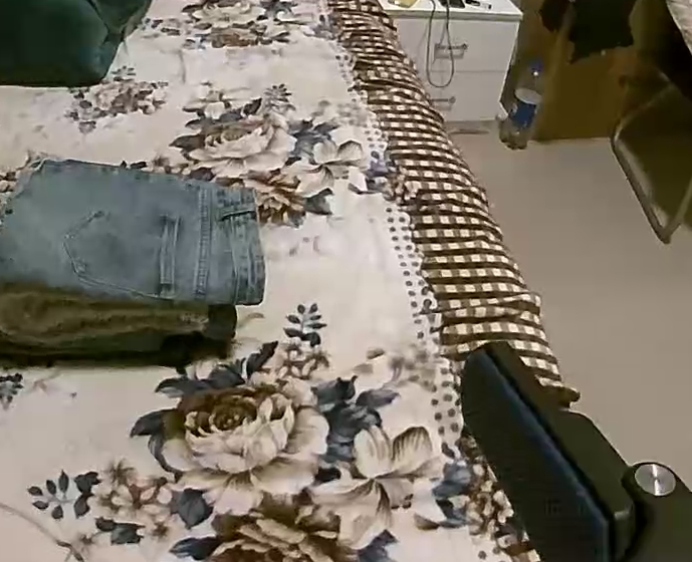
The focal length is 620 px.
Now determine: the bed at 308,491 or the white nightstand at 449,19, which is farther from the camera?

the white nightstand

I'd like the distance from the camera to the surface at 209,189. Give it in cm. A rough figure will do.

92 centimeters

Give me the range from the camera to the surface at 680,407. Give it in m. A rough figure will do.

1.82 meters

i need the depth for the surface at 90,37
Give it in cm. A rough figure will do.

136 centimeters

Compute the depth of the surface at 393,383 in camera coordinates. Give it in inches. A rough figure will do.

36 inches

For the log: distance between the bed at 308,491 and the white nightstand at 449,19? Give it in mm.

1766 millimeters

